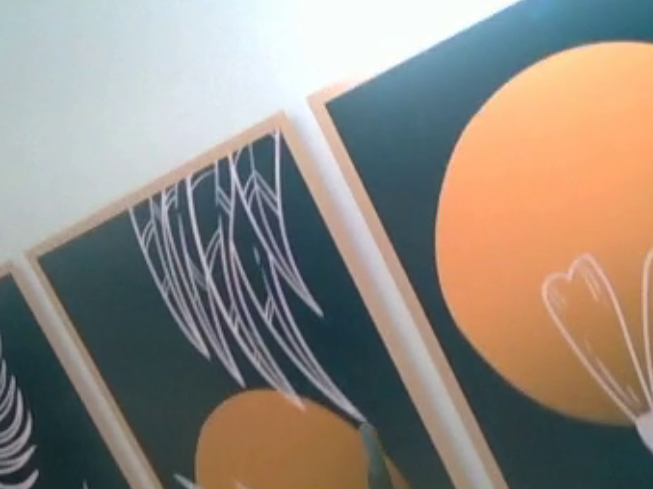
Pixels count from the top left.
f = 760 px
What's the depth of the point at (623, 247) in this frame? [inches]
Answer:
19.1 inches
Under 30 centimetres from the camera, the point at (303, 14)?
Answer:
no
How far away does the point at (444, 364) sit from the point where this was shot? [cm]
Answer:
57.1 centimetres
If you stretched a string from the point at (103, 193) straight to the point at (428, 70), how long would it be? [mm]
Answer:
317 millimetres
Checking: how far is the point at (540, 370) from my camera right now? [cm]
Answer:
53.8 centimetres
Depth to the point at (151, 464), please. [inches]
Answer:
29.8 inches
